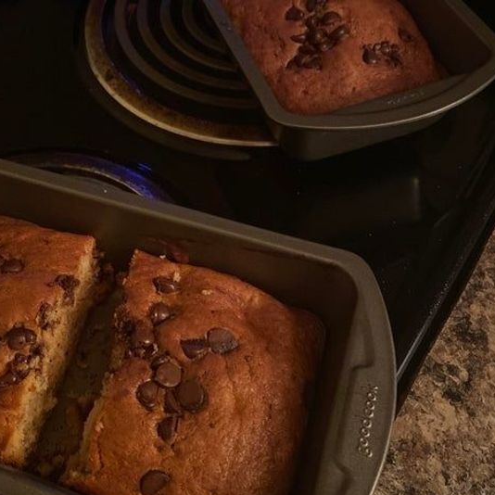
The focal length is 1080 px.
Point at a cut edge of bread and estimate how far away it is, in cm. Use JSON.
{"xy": [52, 362], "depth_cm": 48.6}
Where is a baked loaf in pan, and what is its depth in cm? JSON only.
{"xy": [201, 407], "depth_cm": 44.5}
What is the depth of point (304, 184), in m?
0.57
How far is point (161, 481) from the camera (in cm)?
43.5
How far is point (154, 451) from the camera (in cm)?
44.1
